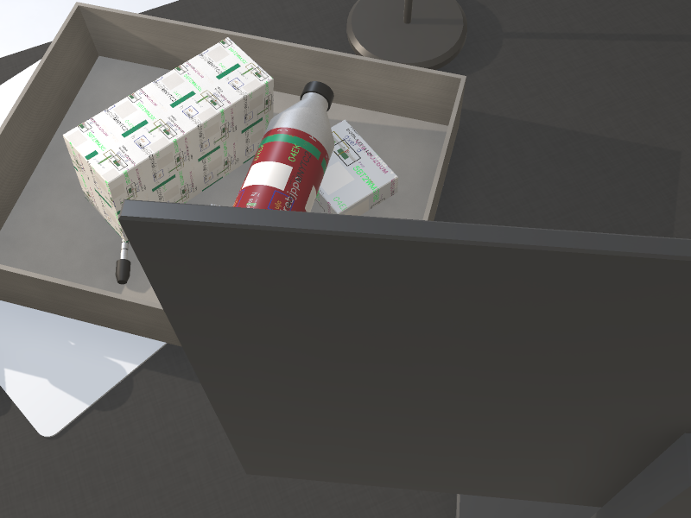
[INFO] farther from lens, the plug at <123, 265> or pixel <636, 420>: plug at <123, 265>
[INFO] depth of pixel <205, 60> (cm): 73.7
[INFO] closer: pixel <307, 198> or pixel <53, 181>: pixel <307, 198>
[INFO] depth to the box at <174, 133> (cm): 69.5
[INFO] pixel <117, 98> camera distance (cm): 85.3
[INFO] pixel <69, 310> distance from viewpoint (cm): 71.5
